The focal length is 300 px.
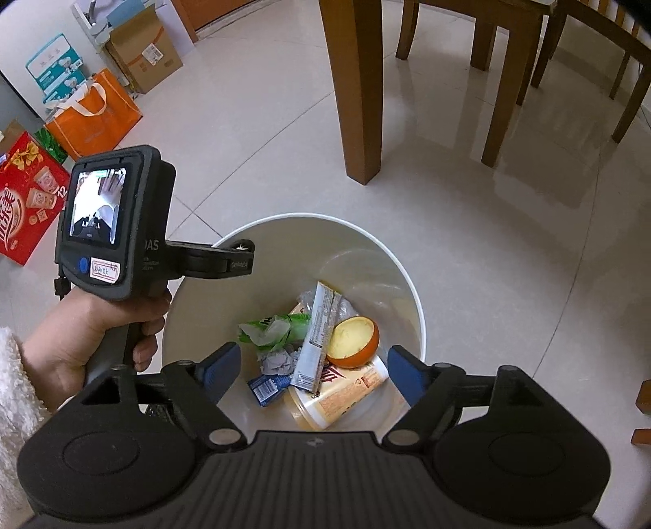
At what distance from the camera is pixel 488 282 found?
18.75 inches

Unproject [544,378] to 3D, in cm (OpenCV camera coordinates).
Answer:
(33.4, 15.4, 36.9)

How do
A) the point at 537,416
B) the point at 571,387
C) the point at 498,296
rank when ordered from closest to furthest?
the point at 537,416
the point at 571,387
the point at 498,296

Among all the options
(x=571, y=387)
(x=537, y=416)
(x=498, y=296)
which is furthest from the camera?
(x=498, y=296)

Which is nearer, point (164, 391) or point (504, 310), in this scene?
point (164, 391)

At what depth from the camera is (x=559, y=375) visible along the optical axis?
35.7 cm

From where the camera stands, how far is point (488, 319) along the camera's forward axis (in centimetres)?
45.3

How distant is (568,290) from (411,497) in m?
0.532

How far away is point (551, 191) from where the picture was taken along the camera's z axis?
0.481 metres

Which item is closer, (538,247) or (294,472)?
(294,472)

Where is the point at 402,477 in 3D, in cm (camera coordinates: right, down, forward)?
(1.3, 3.5, 4.5)

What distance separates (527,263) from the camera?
456 mm

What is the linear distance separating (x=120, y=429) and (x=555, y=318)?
1.779 feet

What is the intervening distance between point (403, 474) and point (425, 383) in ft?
0.173

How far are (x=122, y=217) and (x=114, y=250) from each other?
0.060ft

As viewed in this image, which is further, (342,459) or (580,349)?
(580,349)

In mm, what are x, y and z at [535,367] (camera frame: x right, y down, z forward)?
(322, 138, 383)

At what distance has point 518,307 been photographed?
17.12 inches

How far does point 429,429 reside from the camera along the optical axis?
0.060 meters

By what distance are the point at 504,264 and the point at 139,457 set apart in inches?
21.96

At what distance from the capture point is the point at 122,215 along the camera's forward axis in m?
0.129

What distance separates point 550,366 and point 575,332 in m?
0.073

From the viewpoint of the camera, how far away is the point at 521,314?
0.428 metres
